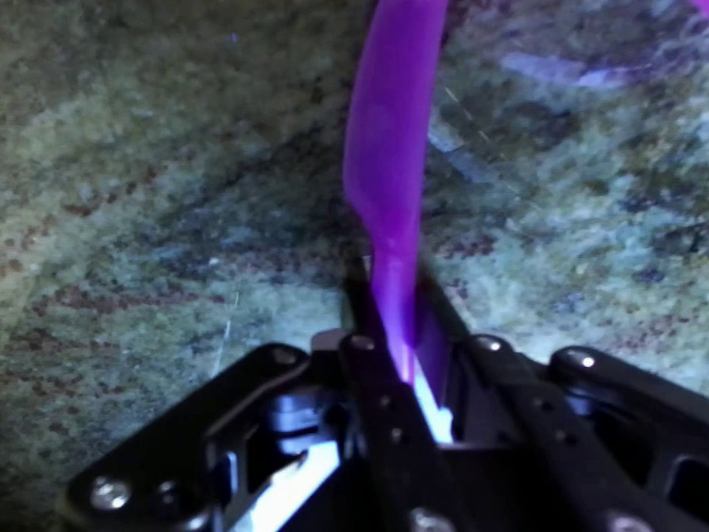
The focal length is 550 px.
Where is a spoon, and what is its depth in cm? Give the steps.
Pixel: (392, 142)
Edge pixels: (343, 179), (421, 186)
Apparent size = √((421 - 343)² + (186 - 179)²) = 78 px
Real size ≈ 2.1 cm
Distance = focal length · real size / apparent size = 550 · 2.1 / 78 = 14.8 cm
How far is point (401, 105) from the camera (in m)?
0.140
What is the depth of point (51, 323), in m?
0.176
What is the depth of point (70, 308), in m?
0.174
